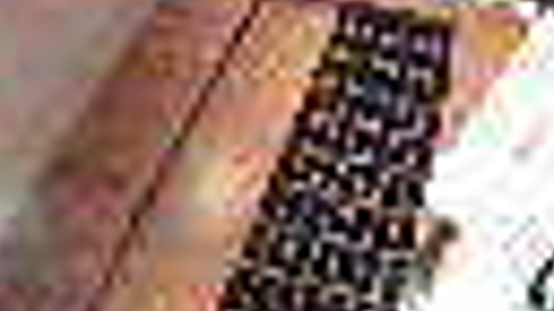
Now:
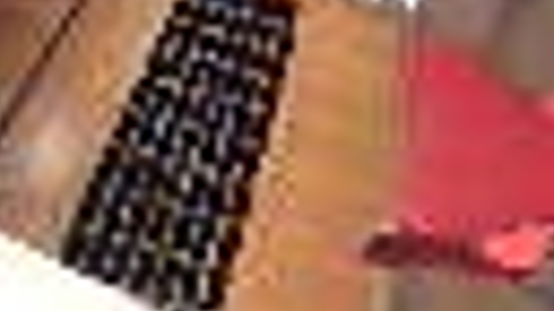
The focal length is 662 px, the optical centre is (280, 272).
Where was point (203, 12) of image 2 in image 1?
[358, 42]
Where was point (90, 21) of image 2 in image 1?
[245, 61]
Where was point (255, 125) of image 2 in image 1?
[416, 151]
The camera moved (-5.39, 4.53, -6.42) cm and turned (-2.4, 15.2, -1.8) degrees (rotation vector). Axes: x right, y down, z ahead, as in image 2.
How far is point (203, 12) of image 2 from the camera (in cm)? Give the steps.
Same point in image 1: (358, 42)
Lens distortion: too large to triangulate
Estimated depth ≈ 420.3 cm
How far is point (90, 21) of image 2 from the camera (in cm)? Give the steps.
Same point in image 1: (245, 61)
Lens distortion: too large to triangulate
Estimated depth ≈ 392.3 cm
